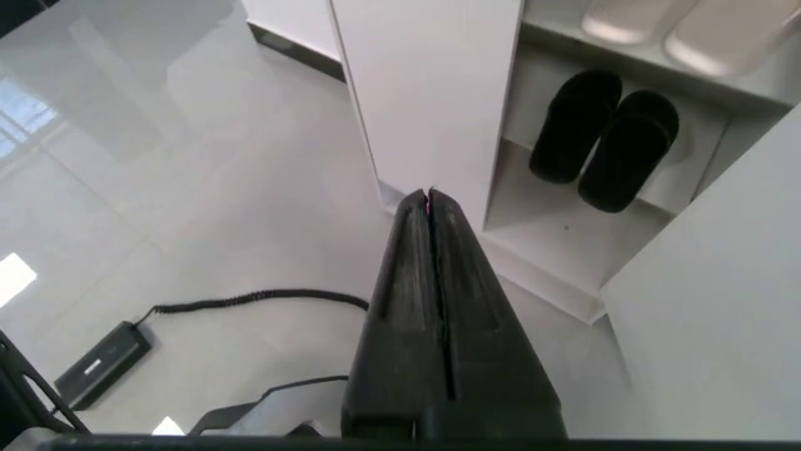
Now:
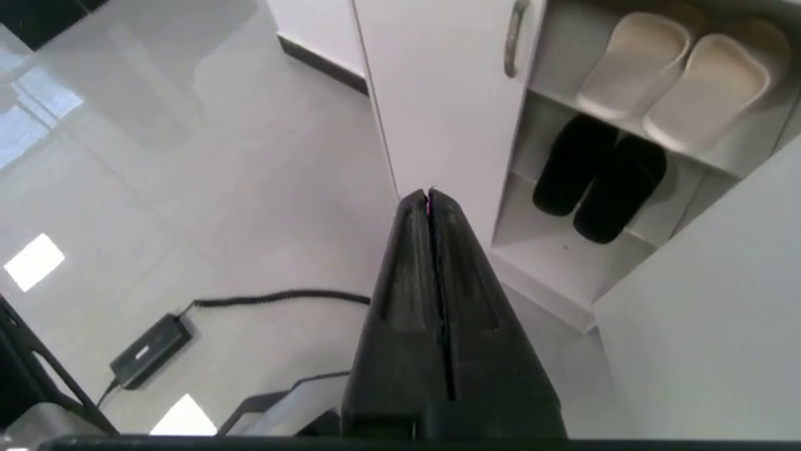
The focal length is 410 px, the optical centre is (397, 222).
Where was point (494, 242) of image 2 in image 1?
[487, 224]
